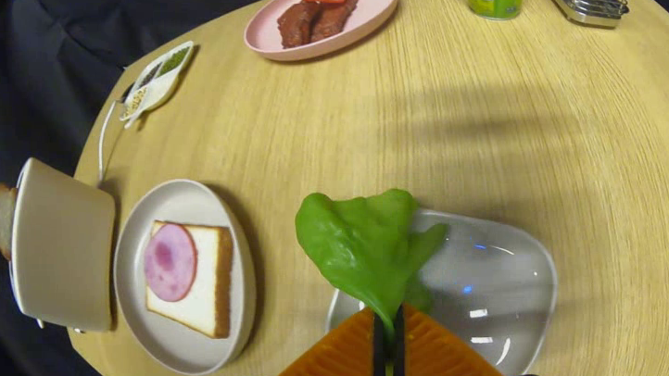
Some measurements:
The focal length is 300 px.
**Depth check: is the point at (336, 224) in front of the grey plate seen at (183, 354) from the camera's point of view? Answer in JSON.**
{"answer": true}

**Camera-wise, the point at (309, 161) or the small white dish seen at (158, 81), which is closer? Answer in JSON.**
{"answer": "point at (309, 161)"}

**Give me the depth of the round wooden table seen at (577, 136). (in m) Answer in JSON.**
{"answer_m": 0.173}

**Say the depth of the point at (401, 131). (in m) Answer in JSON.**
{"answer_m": 0.235}

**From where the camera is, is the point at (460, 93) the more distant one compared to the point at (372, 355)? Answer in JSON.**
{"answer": true}

